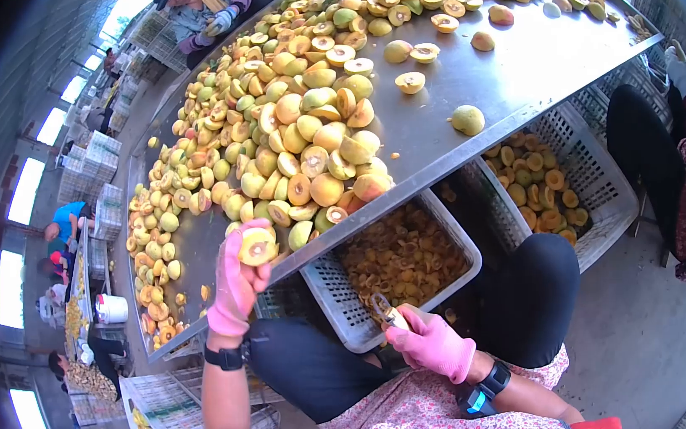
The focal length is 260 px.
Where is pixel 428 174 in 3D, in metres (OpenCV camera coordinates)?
(0.129, -0.063, 0.378)

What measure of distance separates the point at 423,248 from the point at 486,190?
24.3 cm

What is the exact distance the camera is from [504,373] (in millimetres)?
252

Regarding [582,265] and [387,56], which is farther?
[387,56]

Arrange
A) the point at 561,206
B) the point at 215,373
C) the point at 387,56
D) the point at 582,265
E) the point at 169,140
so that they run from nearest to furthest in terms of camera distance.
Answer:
the point at 215,373 → the point at 582,265 → the point at 387,56 → the point at 561,206 → the point at 169,140

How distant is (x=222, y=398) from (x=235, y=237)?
0.789ft

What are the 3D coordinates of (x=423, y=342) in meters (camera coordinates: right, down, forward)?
(0.104, 0.166, 0.296)

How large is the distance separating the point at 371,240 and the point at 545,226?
55.5 centimetres

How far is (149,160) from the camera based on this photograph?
3.345 feet

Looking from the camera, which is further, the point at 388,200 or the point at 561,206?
the point at 561,206

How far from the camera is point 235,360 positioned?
31.2 cm

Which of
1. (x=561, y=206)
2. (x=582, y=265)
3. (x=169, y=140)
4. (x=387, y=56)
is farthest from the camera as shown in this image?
(x=169, y=140)

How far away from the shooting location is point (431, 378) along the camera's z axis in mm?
338

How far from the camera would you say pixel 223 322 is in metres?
0.306

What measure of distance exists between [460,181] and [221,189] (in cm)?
67.9

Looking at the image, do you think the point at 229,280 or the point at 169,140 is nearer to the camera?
the point at 229,280

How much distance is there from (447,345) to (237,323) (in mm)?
288

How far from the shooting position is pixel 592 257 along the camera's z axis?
1.170ft

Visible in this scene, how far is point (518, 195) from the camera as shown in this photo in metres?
0.625

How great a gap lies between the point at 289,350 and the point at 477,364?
0.331 m

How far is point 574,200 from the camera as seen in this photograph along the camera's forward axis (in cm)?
56.6

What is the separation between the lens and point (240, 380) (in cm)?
31.0

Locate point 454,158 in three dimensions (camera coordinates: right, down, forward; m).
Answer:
(0.168, -0.087, 0.364)
